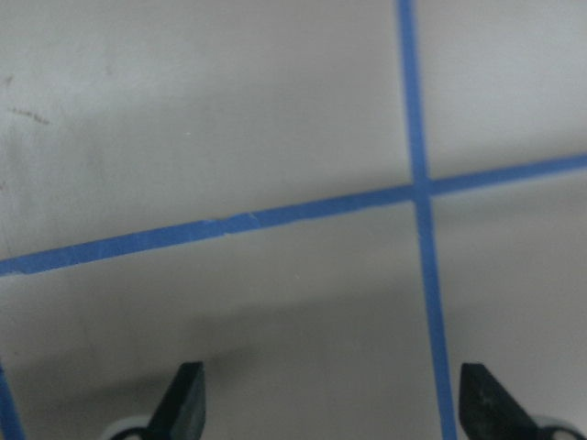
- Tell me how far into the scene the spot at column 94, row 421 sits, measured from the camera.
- Around 24.2 centimetres.
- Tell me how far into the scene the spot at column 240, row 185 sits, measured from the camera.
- Around 24.2 centimetres.
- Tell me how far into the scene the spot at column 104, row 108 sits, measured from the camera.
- Around 22.6 centimetres.
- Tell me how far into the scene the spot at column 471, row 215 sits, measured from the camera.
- Around 27.0 centimetres.
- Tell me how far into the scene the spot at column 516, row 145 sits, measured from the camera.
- Around 27.0 centimetres.
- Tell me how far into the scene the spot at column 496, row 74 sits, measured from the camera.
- Around 26.3 centimetres.
